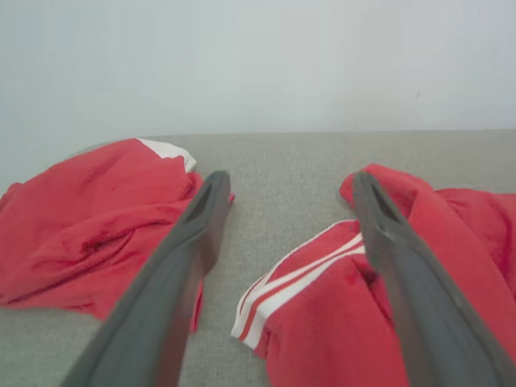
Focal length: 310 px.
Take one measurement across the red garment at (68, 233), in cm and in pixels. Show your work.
Actual size ≈ 19.2 cm
Edges: (16, 307), (136, 139)
Size in pixels = √((136 − 16)² + (307 − 139)²) = 206 px
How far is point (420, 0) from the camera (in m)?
0.526
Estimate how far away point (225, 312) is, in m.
0.209
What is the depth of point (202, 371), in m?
0.181
